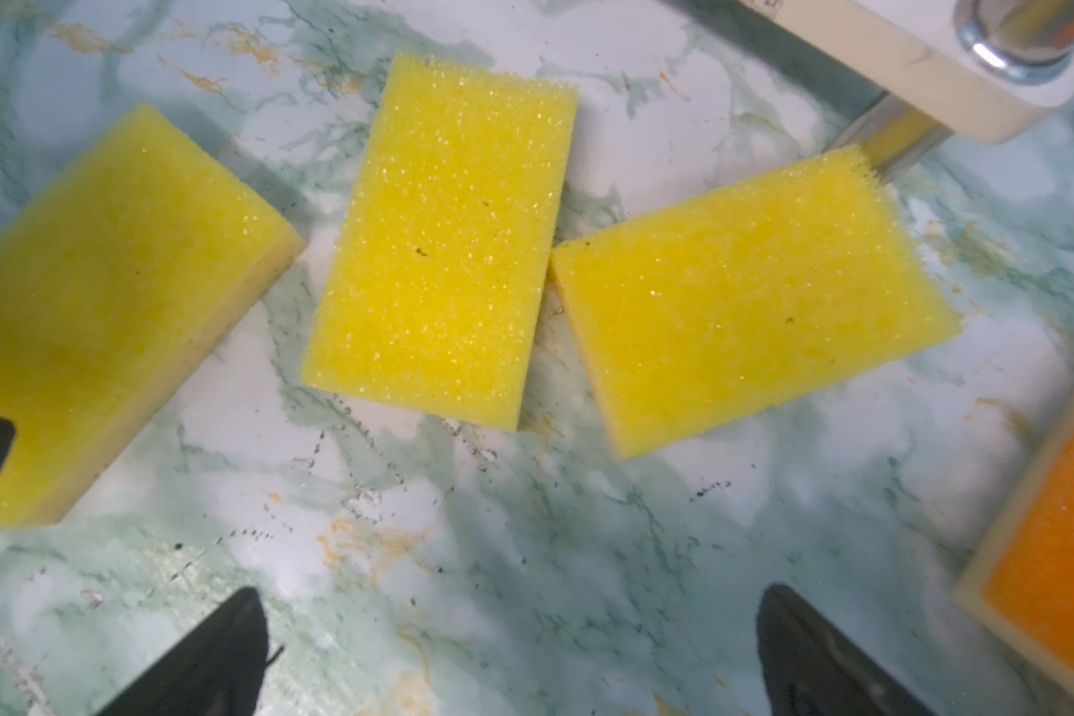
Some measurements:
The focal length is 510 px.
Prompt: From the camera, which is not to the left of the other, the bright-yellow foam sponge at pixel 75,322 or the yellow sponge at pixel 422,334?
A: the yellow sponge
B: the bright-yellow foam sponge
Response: A

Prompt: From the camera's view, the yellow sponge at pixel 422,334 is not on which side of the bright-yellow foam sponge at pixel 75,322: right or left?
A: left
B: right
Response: A

